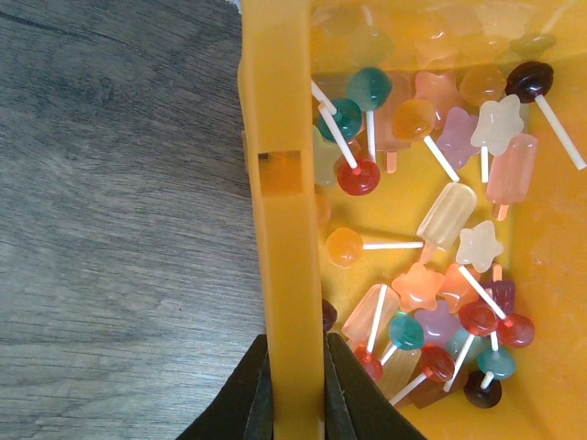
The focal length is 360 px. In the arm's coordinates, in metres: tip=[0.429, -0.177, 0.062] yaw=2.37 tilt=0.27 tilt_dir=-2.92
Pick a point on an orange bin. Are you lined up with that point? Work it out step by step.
Orange bin: pixel (296, 40)
Where the gripper would land: (299, 353)
Gap right in the picture ≈ -0.004 m
Gap up in the picture ≈ 0.069 m
Picture right, in the arm's axes = (cos(yaw), sin(yaw)) = (cos(2.37), sin(2.37)) = (-0.717, 0.697)
Picture up, in the arm's axes = (-sin(yaw), cos(yaw)) = (-0.697, -0.717)
Move = gap right × picture right + gap up × picture up = -0.004 × (-0.717, 0.697) + 0.069 × (-0.697, -0.717) = (-0.045, -0.052) m
Goal = tip + move = (0.429, -0.177) + (-0.045, -0.052) = (0.384, -0.229) m
Length of the move = √((-0.045)² + (-0.052)²) = 0.069 m
Lined up (within 0.02 m)? 0.069 ≥ 0.02, so no
